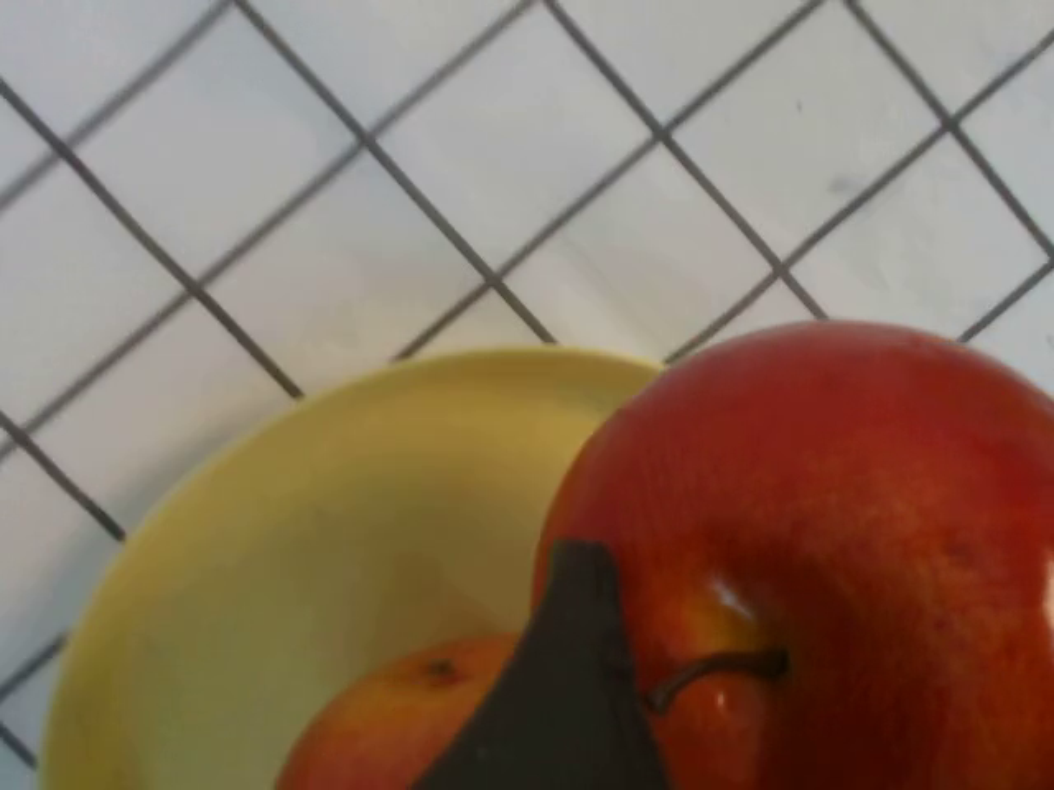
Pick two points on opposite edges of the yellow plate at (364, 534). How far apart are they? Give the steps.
True size: about 14.7 cm
Edge pixels: (44, 750), (646, 364)
Size in the image = sqrt((646 - 44)^2 + (750 - 364)^2) = 715 px
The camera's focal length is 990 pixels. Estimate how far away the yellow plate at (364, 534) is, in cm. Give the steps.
Depth = focal length * true size / size in the image = 990 * 14.7 / 715 = 20.4 cm
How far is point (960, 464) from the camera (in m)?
0.10
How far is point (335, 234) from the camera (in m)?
0.20
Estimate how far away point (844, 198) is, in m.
0.21
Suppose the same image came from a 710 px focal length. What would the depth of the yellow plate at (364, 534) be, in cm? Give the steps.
Depth = focal length * true size / size in the image = 710 * 14.7 / 715 = 14.6 cm
